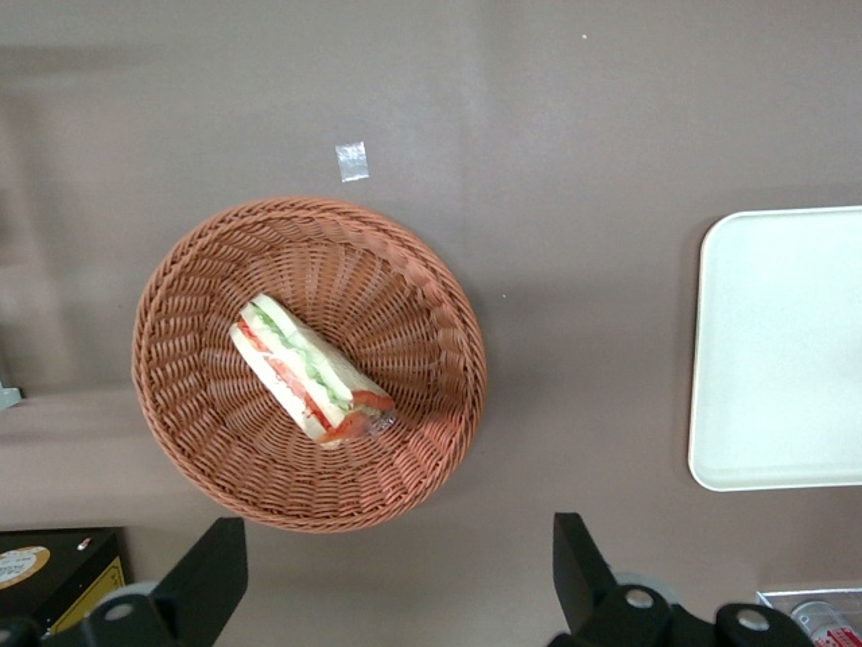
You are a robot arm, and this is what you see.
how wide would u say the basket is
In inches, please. About 11.7 inches across.
